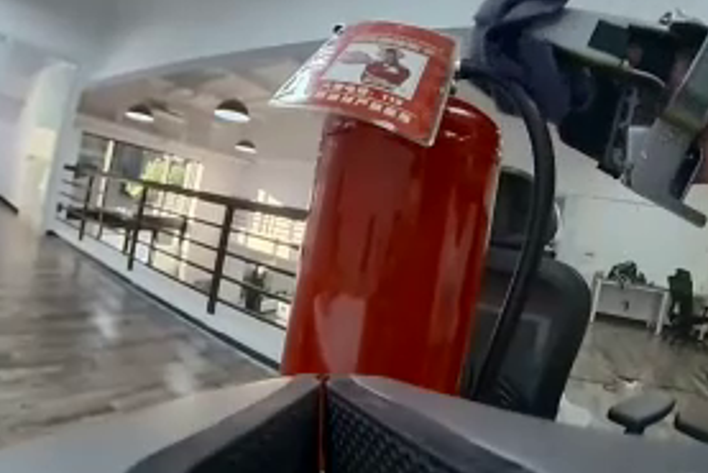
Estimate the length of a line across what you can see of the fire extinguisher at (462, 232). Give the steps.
Actual size ≈ 15.3 cm
Edges: (312, 205), (544, 247)
Size in the image = √((544 − 312)² + (247 − 205)²) = 236 px
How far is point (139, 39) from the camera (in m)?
4.110
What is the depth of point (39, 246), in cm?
387.3
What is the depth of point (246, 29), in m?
3.041
